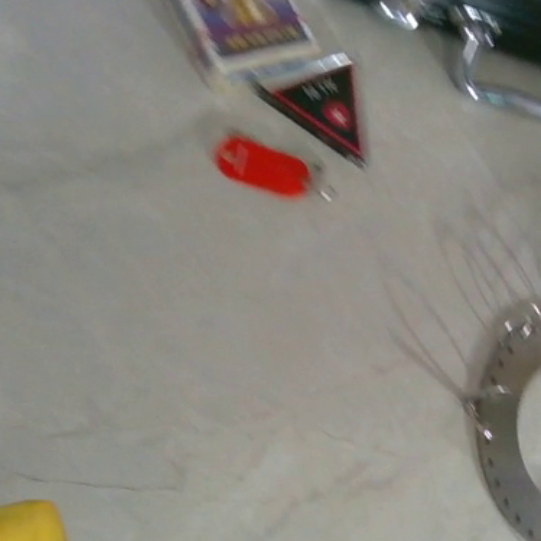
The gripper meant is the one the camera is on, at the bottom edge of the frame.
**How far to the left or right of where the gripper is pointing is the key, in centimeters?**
left: 4.2

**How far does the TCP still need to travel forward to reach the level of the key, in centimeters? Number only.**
21.8

